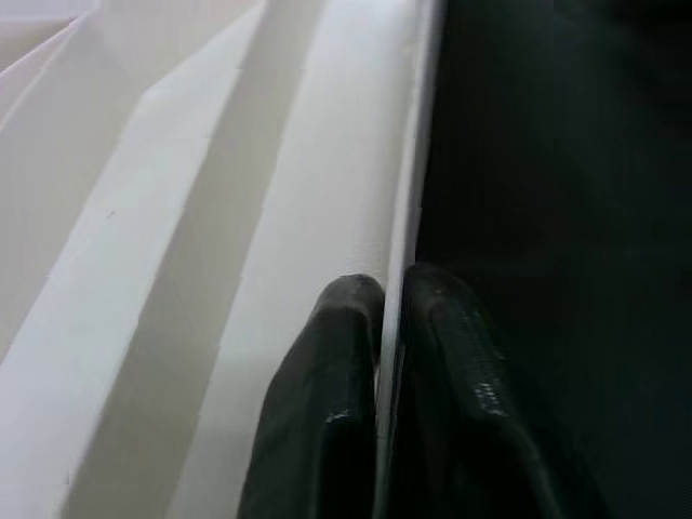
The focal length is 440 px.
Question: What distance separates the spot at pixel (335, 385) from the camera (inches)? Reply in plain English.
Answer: The depth of the spot at pixel (335, 385) is 2.4 in.

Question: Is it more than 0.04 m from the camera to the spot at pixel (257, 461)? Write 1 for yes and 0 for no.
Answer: 1

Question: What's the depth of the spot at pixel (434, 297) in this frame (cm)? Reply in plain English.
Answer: In this image, the depth of the spot at pixel (434, 297) is roughly 7.4 cm.

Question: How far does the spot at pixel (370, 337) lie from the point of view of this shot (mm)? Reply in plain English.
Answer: The depth of the spot at pixel (370, 337) is 68 mm.

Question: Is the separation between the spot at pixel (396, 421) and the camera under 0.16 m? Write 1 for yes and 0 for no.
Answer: 1

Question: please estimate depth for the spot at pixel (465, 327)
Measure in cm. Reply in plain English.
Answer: Along the camera's viewing axis, the spot at pixel (465, 327) is 6.9 cm out.

